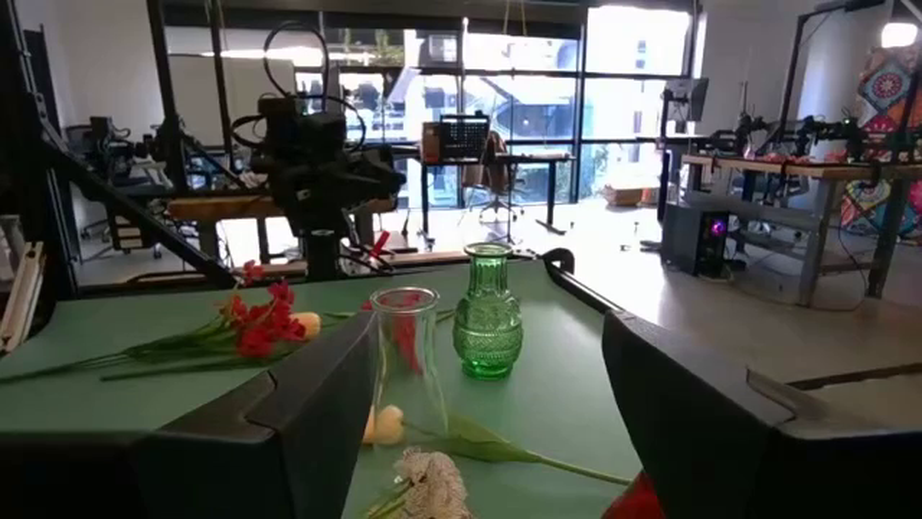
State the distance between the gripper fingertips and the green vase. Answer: 351 mm
